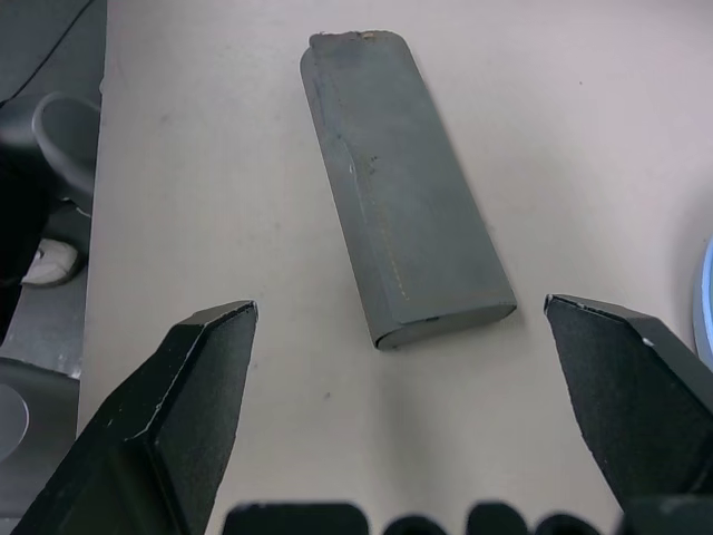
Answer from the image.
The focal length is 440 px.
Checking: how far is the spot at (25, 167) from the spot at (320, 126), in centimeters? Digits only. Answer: 29.1
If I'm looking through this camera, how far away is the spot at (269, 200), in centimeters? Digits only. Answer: 19.9
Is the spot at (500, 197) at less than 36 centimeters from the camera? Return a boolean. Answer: true
